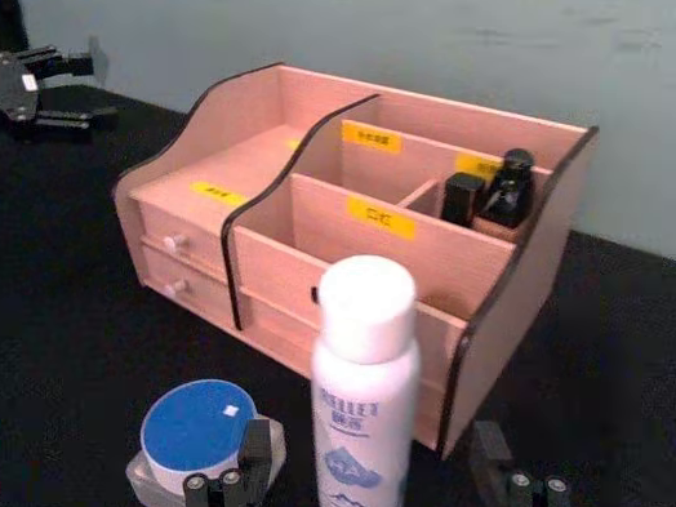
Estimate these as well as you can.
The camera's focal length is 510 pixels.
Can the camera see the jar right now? Yes.
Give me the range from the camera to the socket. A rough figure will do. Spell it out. Not in frame.
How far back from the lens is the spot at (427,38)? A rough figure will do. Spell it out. Forty-nine centimetres.
